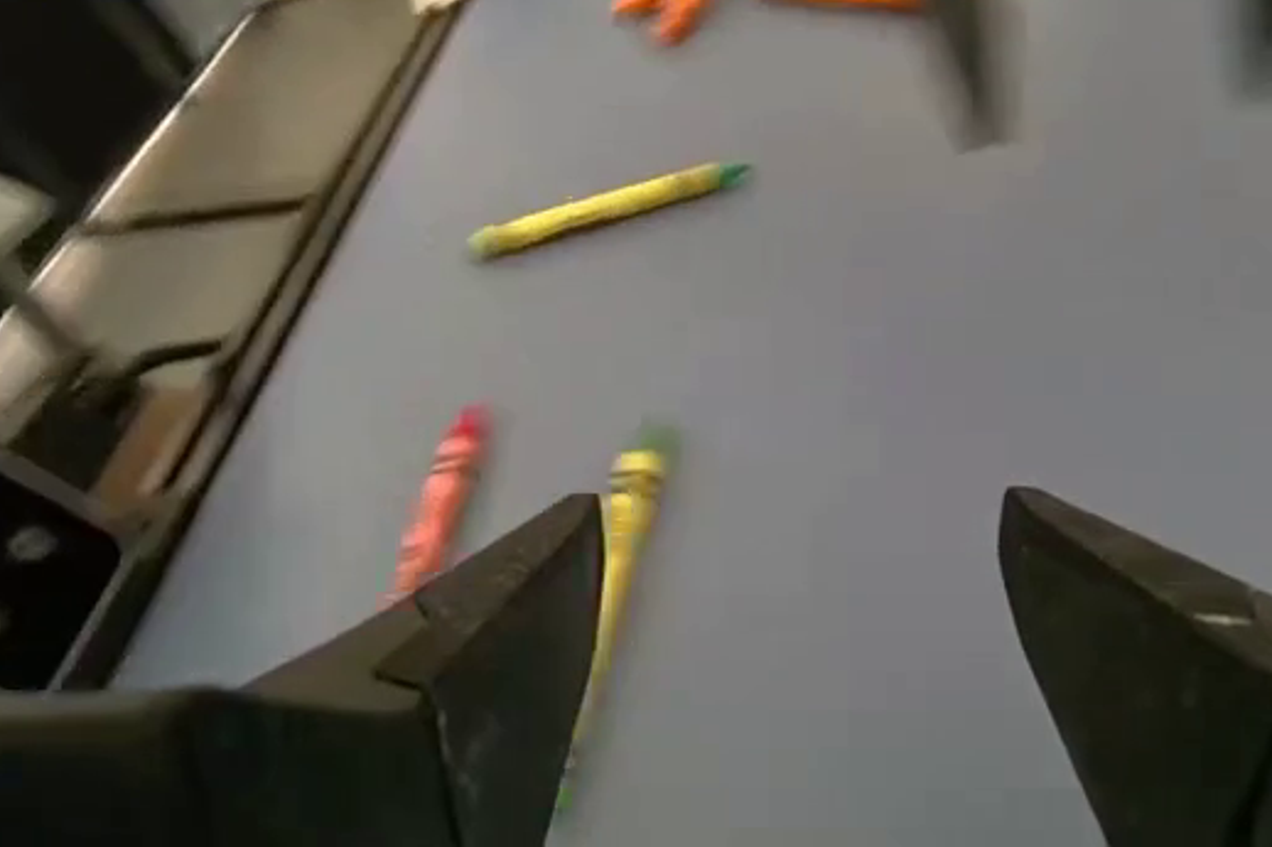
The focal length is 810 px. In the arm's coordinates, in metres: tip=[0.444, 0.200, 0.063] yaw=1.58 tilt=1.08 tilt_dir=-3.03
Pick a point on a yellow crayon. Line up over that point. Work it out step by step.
Yellow crayon: at (509, 236)
Spot straight below the gripper: (848, 703)
Error right in the picture ≈ -0.093 m
Error up in the picture ≈ 0.152 m
Picture right, in the arm's axes = (cos(yaw), sin(yaw)) = (cos(1.58), sin(1.58)) = (-0.009, 1.000)
Picture up, in the arm's axes = (-sin(yaw), cos(yaw)) = (-1.000, -0.009)
Move = error right × picture right + error up × picture up = -0.093 × (-0.009, 1.000) + 0.152 × (-1.000, -0.009) = (-0.151, -0.094) m
Goal = tip + move = (0.444, 0.200) + (-0.151, -0.094) = (0.293, 0.106) m
Length of the move = √((-0.151)² + (-0.094)²) = 0.178 m
Lined up to begin with (within 0.02 m)? 0.178 ≥ 0.02, so no
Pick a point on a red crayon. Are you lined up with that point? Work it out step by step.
Red crayon: at (453, 470)
Spot straight below the gripper: (848, 703)
Error right in the picture ≈ -0.092 m
Error up in the picture ≈ 0.062 m
Picture right, in the arm's axes = (cos(yaw), sin(yaw)) = (cos(1.58), sin(1.58)) = (-0.009, 1.000)
Picture up, in the arm's axes = (-sin(yaw), cos(yaw)) = (-1.000, -0.009)
Move = error right × picture right + error up × picture up = -0.092 × (-0.009, 1.000) + 0.062 × (-1.000, -0.009) = (-0.061, -0.093) m
Goal = tip + move = (0.444, 0.200) + (-0.061, -0.093) = (0.383, 0.107) m
Length of the move = √((-0.061)² + (-0.093)²) = 0.111 m
Lined up (within 0.02 m)? 0.111 ≥ 0.02, so no
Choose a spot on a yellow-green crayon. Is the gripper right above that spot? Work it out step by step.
Yellow-green crayon: at (639, 470)
Spot straight below the gripper: (848, 703)
Error right in the picture ≈ -0.043 m
Error up in the picture ≈ 0.054 m
Picture right, in the arm's axes = (cos(yaw), sin(yaw)) = (cos(1.58), sin(1.58)) = (-0.009, 1.000)
Picture up, in the arm's axes = (-sin(yaw), cos(yaw)) = (-1.000, -0.009)
Move = error right × picture right + error up × picture up = -0.043 × (-0.009, 1.000) + 0.054 × (-1.000, -0.009) = (-0.054, -0.043) m
Goal = tip + move = (0.444, 0.200) + (-0.054, -0.043) = (0.390, 0.157) m
Length of the move = √((-0.054)² + (-0.043)²) = 0.069 m
Lined up (within 0.02 m)? 0.069 ≥ 0.02, so no
